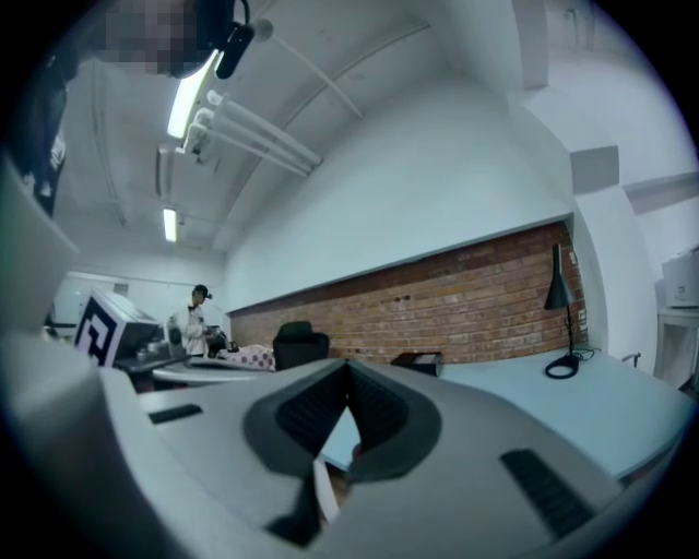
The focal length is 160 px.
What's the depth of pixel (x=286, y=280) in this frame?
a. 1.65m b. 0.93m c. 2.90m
a
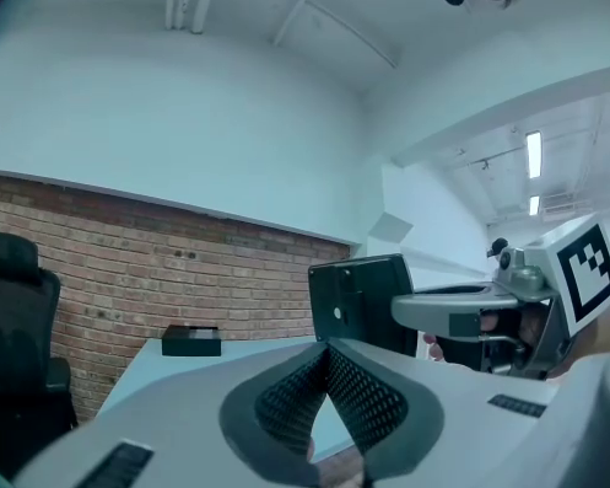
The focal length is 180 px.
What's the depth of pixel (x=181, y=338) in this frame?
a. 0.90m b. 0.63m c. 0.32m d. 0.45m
b
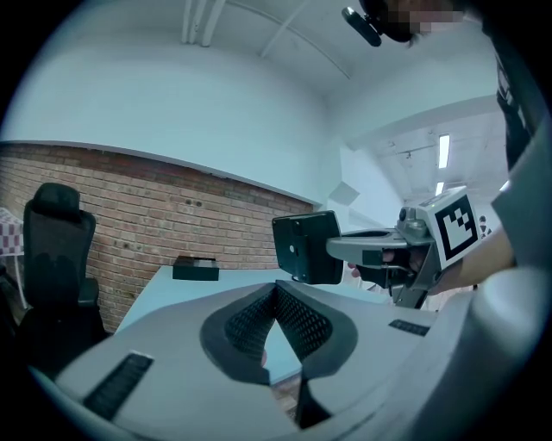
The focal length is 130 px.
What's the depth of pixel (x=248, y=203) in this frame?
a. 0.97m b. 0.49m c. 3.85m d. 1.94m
a
